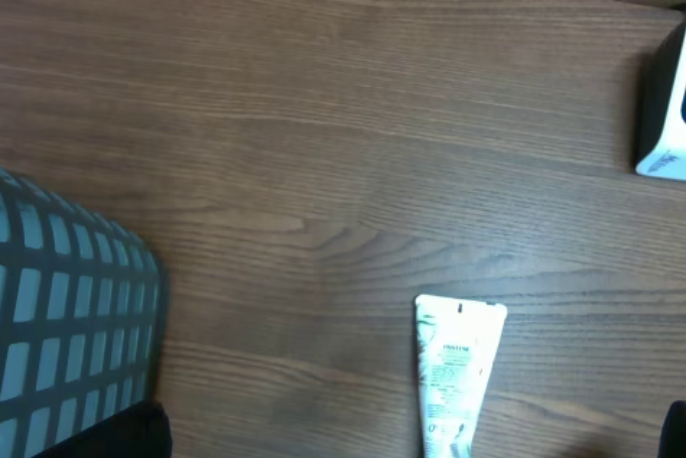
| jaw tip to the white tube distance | 30.1 cm |
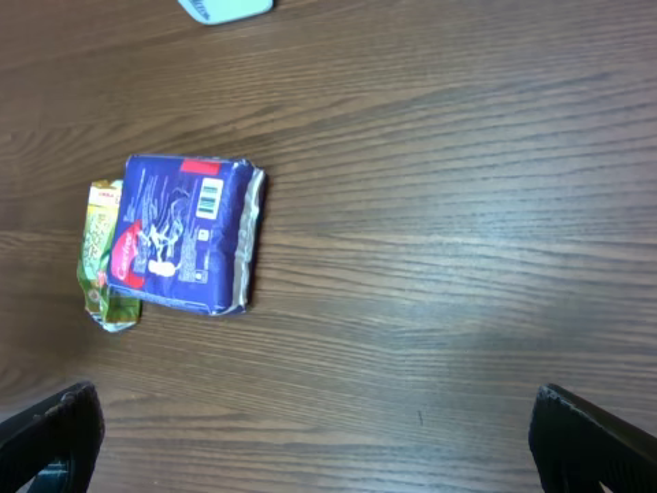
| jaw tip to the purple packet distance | 29.7 cm |
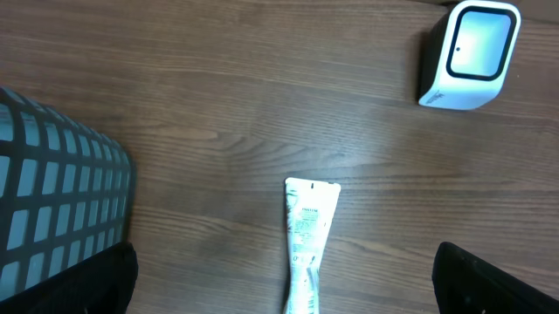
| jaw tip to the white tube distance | 30.1 cm |
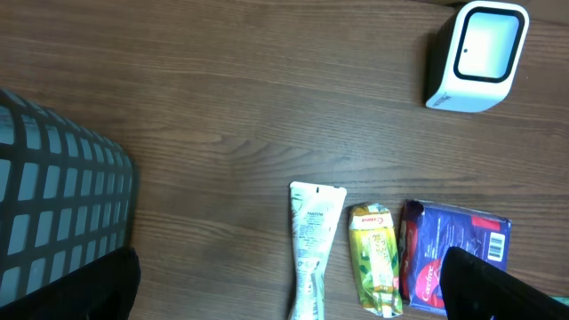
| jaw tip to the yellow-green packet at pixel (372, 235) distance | 29.7 cm |
